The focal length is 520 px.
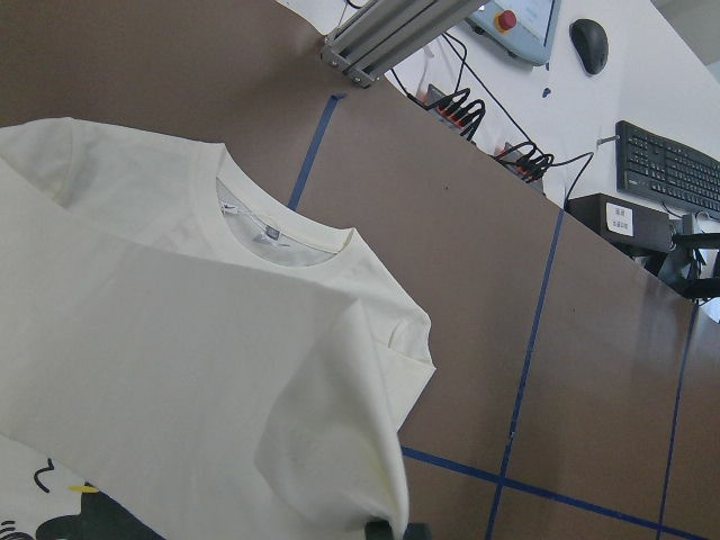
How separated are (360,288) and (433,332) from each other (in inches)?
4.63

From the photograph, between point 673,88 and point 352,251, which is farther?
point 673,88

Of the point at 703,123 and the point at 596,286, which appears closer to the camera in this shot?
the point at 596,286

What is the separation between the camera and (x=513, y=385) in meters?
0.71

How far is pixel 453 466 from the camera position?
64.1cm

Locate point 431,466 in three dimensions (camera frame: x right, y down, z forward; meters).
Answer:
(0.084, 0.229, 0.621)

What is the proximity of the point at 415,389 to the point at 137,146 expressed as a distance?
393 mm

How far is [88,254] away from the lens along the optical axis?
41.9cm

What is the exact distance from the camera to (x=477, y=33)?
867 mm

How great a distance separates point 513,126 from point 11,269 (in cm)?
76.1

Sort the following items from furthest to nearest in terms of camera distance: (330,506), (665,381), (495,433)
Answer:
(665,381)
(495,433)
(330,506)

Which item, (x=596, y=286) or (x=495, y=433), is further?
(x=596, y=286)

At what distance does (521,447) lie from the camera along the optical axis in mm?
707

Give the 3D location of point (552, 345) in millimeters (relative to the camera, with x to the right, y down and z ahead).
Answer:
(279, 106, 759)

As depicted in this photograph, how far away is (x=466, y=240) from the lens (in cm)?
68.3

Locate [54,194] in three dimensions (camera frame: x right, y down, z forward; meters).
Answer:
(-0.253, -0.065, 0.431)

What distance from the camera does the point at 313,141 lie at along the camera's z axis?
22.48 inches

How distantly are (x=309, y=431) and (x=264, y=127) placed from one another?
0.42 m

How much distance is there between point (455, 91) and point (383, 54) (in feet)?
0.94

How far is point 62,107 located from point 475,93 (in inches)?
24.18

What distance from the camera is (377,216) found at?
0.61m

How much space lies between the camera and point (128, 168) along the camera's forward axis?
46.6 centimetres

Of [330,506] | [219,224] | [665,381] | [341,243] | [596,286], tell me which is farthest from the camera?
[665,381]
